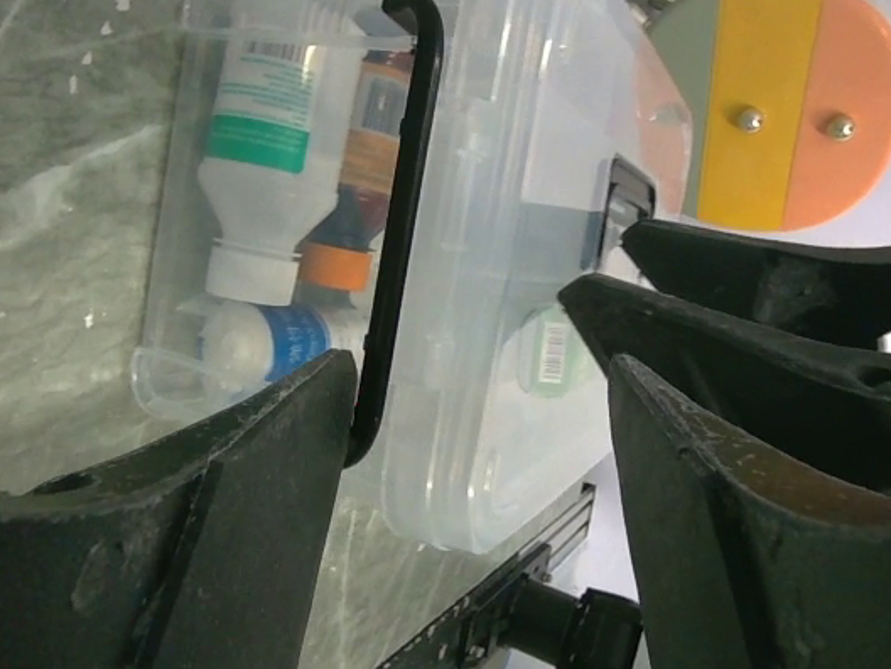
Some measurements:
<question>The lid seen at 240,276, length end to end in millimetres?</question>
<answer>About 28 millimetres.</answer>
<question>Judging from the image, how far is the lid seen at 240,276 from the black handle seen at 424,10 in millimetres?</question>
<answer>About 116 millimetres.</answer>
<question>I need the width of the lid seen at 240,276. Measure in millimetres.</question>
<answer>About 17 millimetres.</answer>
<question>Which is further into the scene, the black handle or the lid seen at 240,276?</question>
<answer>The lid.</answer>
